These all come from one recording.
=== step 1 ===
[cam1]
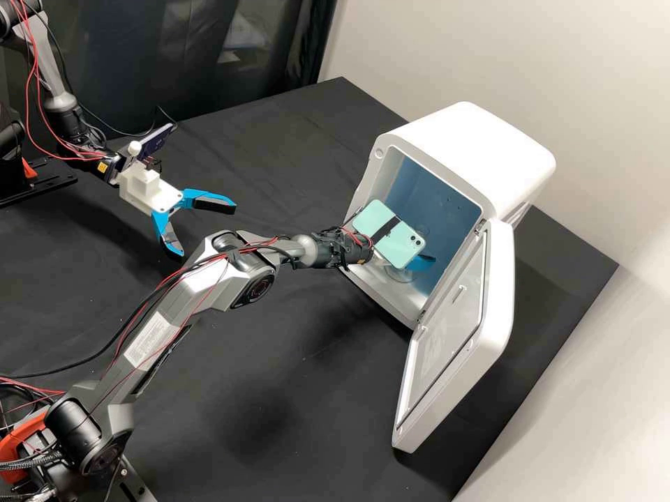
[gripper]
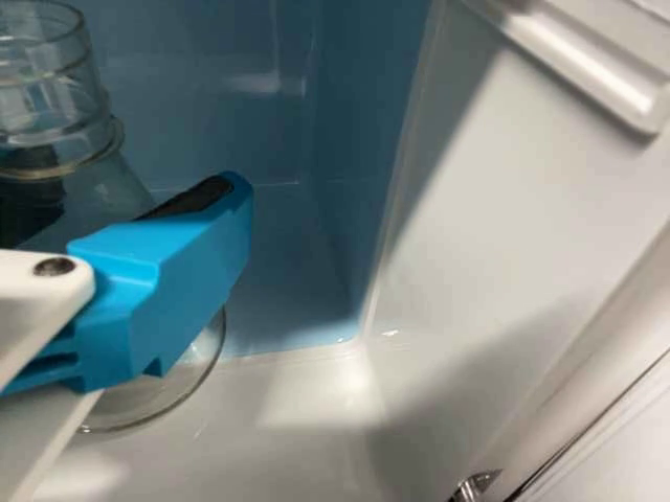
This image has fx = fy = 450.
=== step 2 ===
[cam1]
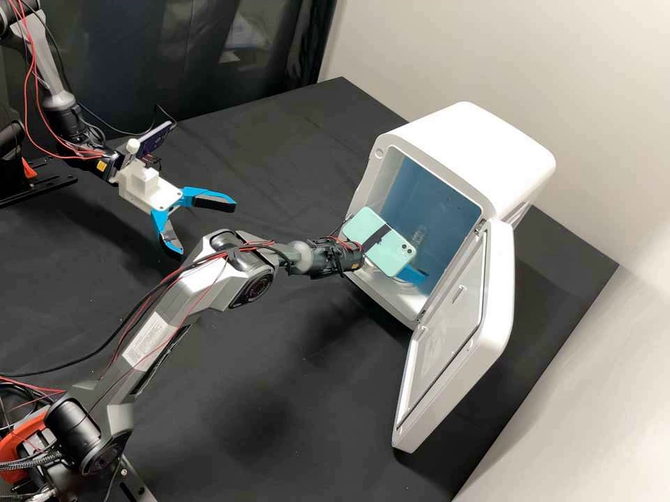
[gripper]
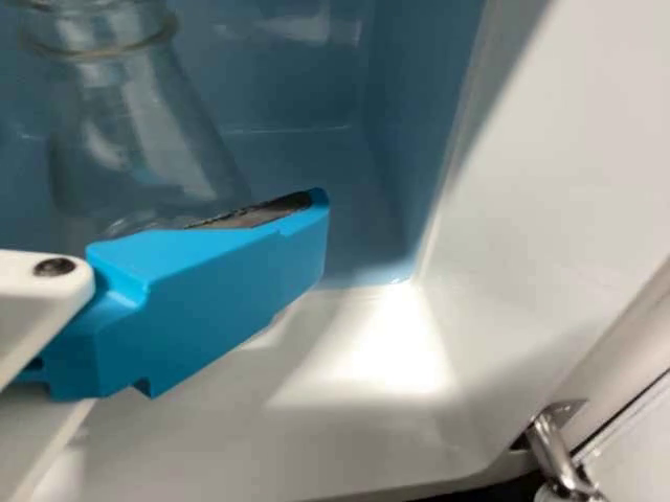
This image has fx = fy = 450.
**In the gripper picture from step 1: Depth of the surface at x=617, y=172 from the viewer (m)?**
Maybe 0.077 m.

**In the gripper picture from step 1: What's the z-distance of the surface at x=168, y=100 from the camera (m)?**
Maybe 0.243 m.

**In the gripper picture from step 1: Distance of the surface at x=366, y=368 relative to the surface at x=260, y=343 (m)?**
Somewhere around 0.052 m.

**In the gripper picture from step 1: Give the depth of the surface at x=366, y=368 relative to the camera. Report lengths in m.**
Roughly 0.214 m from the viewpoint.

